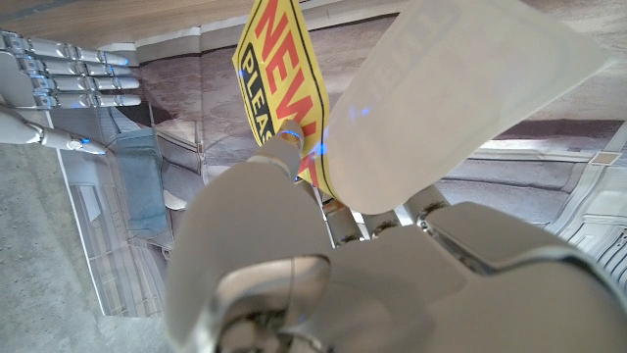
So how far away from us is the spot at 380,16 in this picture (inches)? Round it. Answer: 14 in
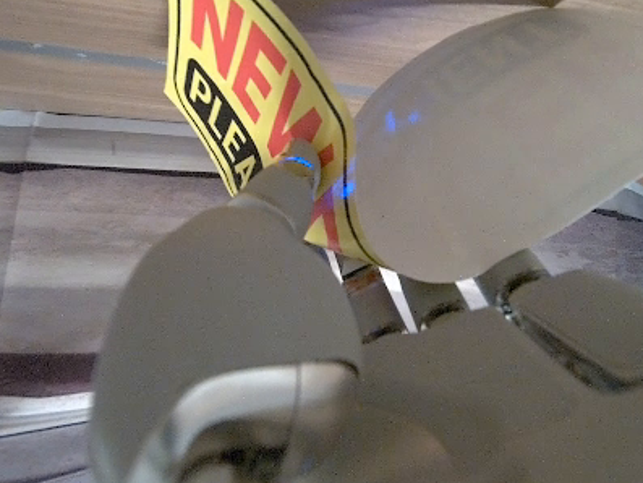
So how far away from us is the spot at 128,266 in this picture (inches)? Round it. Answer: 14 in
